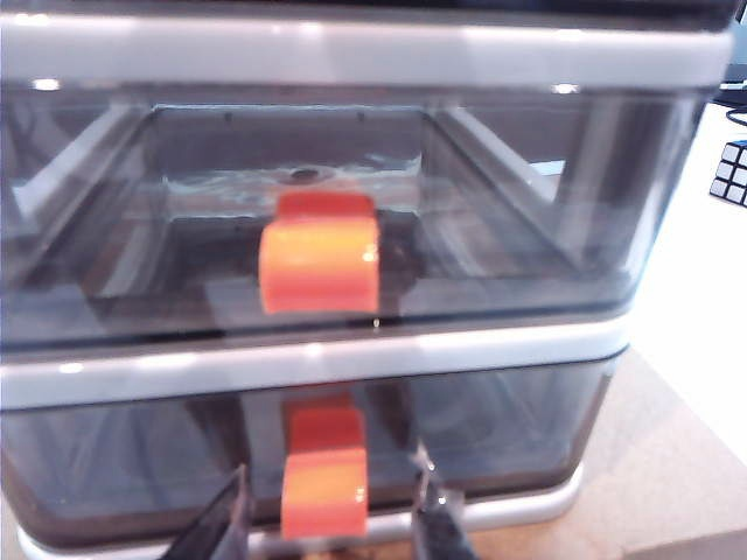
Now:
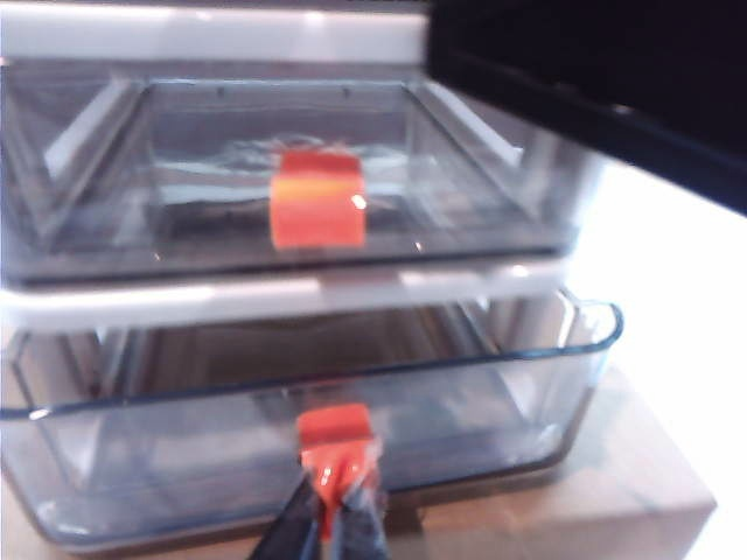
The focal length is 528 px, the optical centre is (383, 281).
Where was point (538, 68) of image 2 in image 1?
moved
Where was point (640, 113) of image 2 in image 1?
moved
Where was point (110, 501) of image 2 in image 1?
out of view
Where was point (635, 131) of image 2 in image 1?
moved
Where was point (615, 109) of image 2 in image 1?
moved
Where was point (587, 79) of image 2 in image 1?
moved
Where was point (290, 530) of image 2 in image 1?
on the gripper
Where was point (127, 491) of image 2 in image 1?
out of view
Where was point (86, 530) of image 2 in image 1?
out of view
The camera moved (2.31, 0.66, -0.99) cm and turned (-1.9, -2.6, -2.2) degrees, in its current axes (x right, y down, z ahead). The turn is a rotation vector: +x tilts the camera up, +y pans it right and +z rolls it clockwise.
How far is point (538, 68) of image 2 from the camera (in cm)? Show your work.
Same point in image 1: it moved, so can't triangulate
Depth by eye ~ 9.1 cm
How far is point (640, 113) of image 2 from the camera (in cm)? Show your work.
Same point in image 1: it moved, so can't triangulate
Depth by eye ~ 8.1 cm
